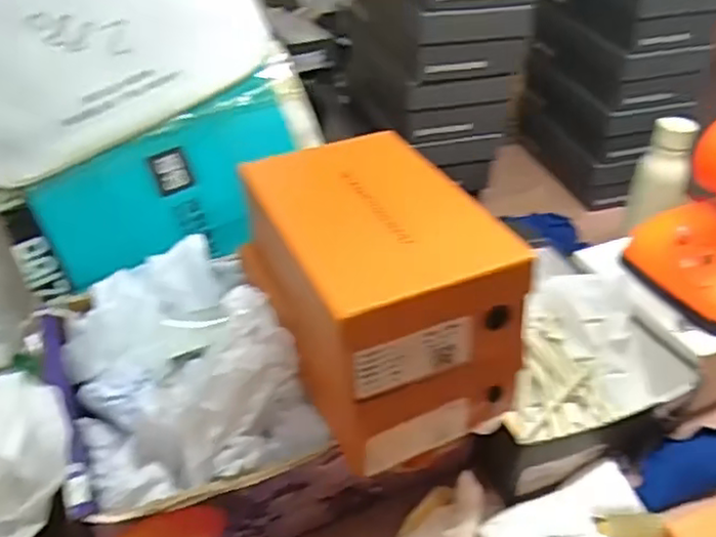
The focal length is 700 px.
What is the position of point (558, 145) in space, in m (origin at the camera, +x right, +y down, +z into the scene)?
(0.394, -0.242, 1.367)

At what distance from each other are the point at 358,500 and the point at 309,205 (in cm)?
30.6

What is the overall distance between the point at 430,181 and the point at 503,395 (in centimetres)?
21.0

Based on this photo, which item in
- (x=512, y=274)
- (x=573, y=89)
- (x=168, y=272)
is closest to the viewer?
(x=512, y=274)

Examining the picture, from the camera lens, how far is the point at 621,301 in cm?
87.1

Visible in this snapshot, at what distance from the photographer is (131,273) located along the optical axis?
809 mm

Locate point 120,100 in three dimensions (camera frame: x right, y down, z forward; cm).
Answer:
(-26.1, -18.4, 78.6)

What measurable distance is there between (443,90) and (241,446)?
1.957ft

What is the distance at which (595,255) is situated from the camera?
3.068 ft

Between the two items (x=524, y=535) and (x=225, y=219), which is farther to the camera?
(x=225, y=219)

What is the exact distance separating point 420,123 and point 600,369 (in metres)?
0.42

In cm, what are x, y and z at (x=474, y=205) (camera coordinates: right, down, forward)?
(10.3, -5.6, 62.0)

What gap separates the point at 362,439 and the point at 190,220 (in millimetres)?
386

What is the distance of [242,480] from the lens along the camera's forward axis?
24.42 inches

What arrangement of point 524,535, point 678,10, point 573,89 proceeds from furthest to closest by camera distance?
1. point 573,89
2. point 678,10
3. point 524,535

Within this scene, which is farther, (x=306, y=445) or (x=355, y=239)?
(x=306, y=445)

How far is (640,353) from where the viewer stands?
0.85m

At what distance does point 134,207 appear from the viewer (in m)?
0.82

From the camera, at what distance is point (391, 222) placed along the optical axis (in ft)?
2.01

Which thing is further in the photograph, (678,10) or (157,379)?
(678,10)

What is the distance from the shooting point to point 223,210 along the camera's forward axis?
85.8 cm

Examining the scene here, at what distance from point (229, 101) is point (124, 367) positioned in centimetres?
32.2

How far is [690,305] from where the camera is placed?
2.630 feet
